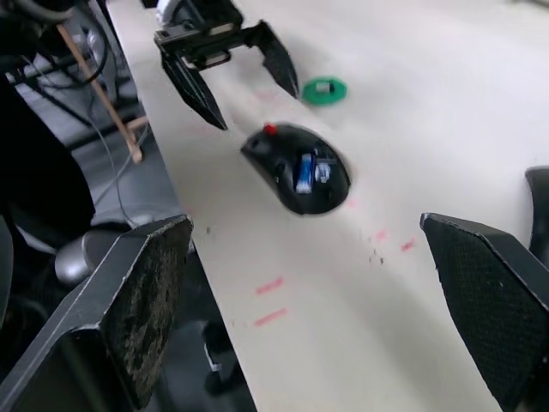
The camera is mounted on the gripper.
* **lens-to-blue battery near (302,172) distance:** 0.265m
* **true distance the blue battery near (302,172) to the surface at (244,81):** 0.190m
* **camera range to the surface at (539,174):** 0.235m
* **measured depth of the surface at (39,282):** 0.355m
